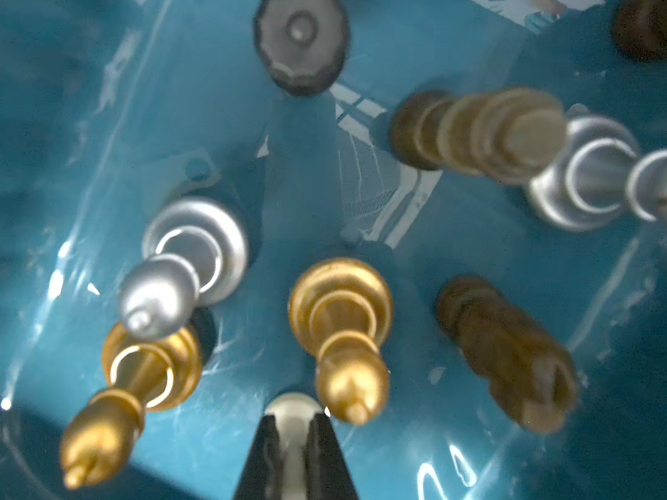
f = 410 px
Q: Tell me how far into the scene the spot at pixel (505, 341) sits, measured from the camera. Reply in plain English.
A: The distance between the camera and the spot at pixel (505, 341) comes out to 8.8 cm.
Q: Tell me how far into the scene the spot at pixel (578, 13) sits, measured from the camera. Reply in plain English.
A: The distance between the camera and the spot at pixel (578, 13) comes out to 9.7 cm.
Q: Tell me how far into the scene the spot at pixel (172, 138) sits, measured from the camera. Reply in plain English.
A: The distance between the camera and the spot at pixel (172, 138) comes out to 9.5 cm.
